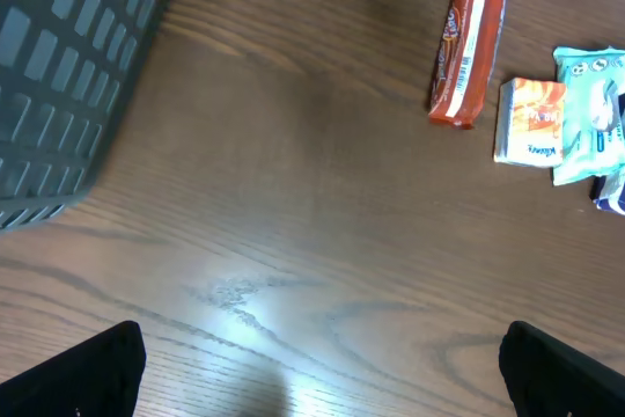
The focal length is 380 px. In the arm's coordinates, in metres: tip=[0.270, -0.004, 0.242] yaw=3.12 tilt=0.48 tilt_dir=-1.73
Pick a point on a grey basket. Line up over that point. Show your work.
Grey basket: pixel (46, 56)
Going straight down, the gripper lands at: (300, 250)
Gap right in the image ~ -0.142 m
Gap up in the image ~ 0.117 m
Image right, in the arm's axes = (cos(yaw), sin(yaw)) = (cos(3.12), sin(3.12)) = (-1.000, 0.022)
Image up, in the arm's axes = (-sin(yaw), cos(yaw)) = (-0.022, -1.000)
Move = gap right * image right + gap up * image up = -0.142 * (-1.000, 0.022) + 0.117 * (-0.022, -1.000) = (0.139, -0.120) m
Target = tip + move = (0.270, -0.004) + (0.139, -0.120) = (0.409, -0.124) m
Length of the move = sqrt(0.139**2 + (-0.120)**2) = 0.184 m
Lined up before the move (within 0.02 m)? 0.184 >= 0.02, so no
